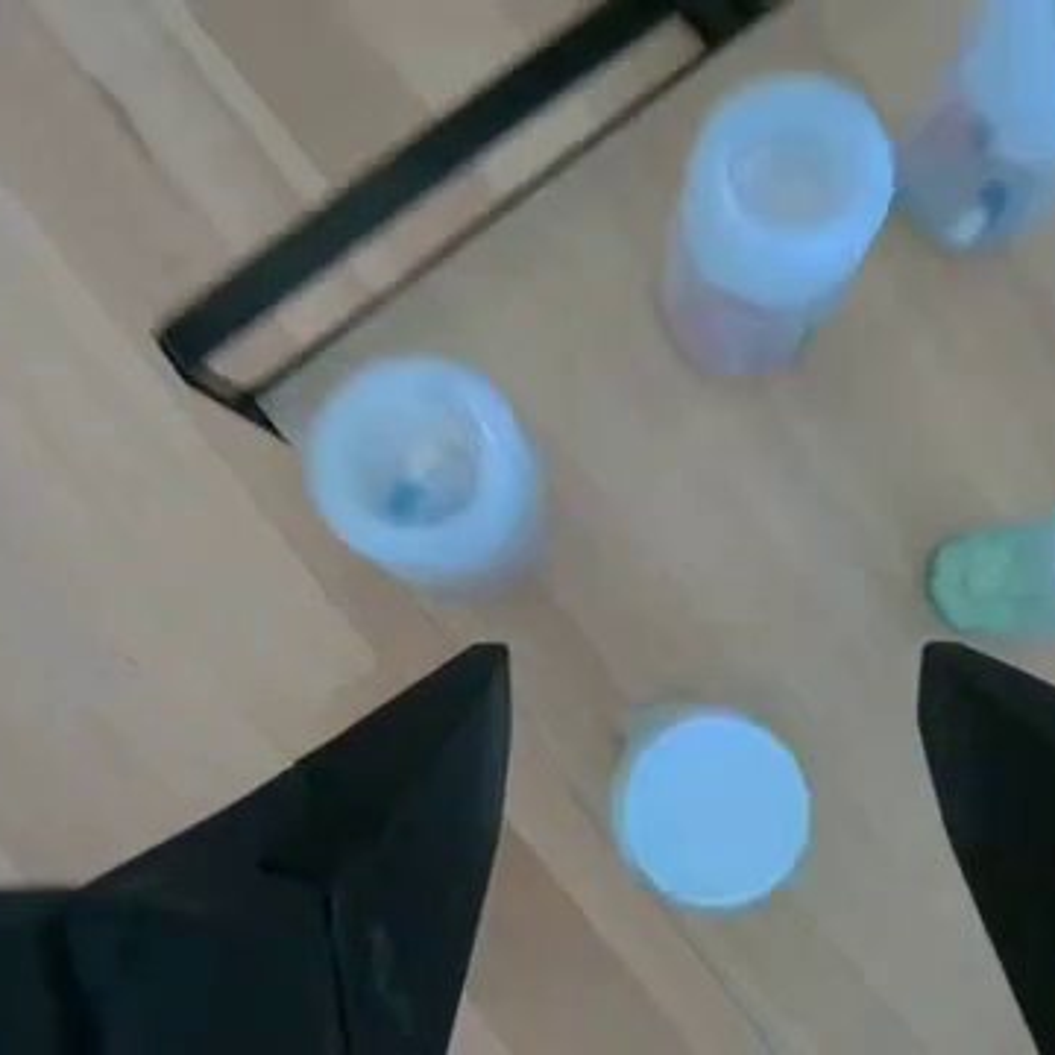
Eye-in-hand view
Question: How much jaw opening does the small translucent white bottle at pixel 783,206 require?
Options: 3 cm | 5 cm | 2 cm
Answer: 3 cm

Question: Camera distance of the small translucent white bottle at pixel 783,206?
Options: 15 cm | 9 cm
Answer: 15 cm

